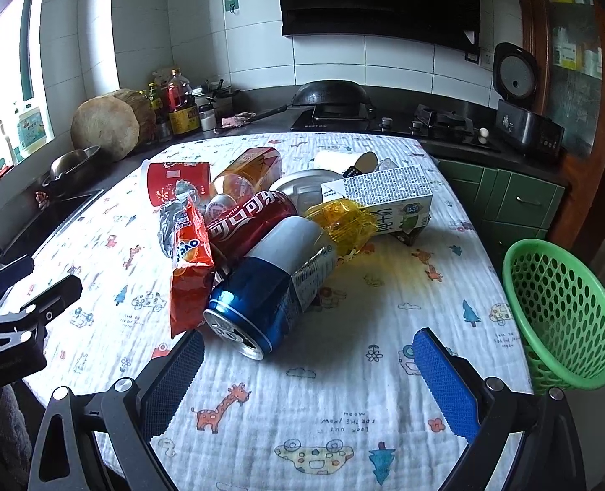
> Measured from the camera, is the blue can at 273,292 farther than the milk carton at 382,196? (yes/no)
no
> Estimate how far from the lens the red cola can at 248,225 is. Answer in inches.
9.0 in
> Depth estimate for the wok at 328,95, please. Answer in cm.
82.1 cm
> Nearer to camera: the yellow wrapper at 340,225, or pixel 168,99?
the yellow wrapper at 340,225
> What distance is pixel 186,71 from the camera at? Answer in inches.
40.6 in
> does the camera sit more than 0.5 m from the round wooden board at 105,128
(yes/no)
yes
